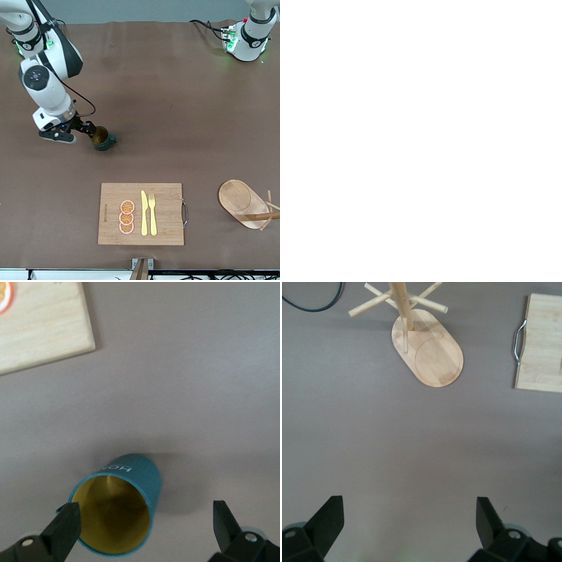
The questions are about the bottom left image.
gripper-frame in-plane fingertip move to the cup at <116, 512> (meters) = left by 0.044 and down by 0.063
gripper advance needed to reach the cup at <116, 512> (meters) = 0.105
